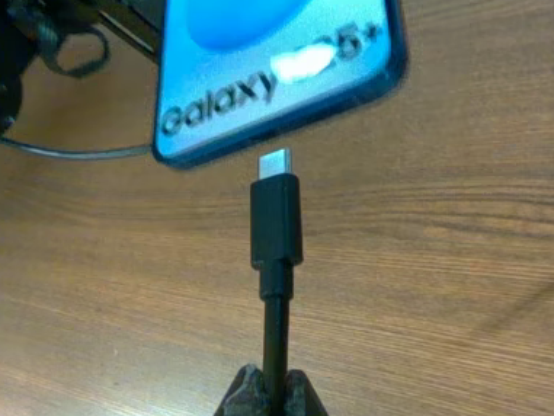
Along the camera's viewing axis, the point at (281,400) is eight centimetres out.
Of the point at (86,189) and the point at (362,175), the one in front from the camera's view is the point at (362,175).
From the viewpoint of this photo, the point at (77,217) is fifty-six centimetres away.
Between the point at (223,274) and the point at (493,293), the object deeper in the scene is the point at (223,274).
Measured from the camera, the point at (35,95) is seventy-three centimetres away.
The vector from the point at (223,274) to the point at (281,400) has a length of thirty-two centimetres.
